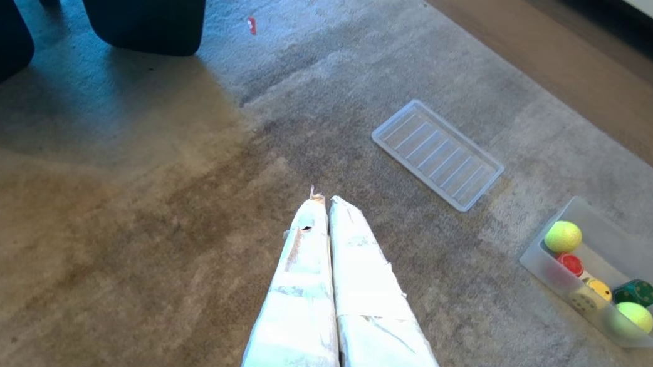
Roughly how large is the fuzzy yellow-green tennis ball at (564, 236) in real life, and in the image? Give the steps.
Actual span ≈ 6.6 cm
Endpoints: (553, 251), (574, 224)
Apparent span = √((574 - 553)² + (251 - 224)²) = 34 px
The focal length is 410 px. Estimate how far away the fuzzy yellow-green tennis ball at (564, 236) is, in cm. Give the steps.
Depth = focal length · actual span / apparent span = 410 · 6.6 / 34 = 79.6 cm
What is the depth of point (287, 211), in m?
0.813
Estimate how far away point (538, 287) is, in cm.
82.4
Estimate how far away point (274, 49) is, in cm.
103.9
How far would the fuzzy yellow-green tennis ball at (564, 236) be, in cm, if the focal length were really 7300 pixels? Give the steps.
Depth = focal length · actual span / apparent span = 7300 · 6.6 / 34 = 1417.1 cm
